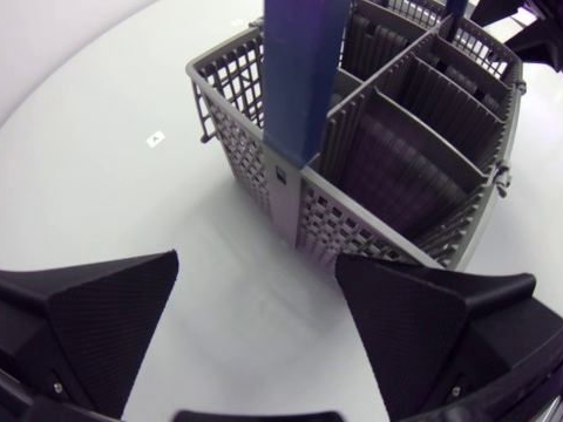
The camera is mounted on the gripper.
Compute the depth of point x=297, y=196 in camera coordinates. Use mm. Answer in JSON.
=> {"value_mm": 122}
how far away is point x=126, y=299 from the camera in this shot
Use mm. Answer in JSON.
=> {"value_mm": 67}
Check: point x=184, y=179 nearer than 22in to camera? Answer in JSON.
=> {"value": true}
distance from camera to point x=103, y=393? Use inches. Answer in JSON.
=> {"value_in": 1.9}
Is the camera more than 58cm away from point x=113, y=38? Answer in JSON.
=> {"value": false}
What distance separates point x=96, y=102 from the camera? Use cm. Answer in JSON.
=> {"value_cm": 27.1}
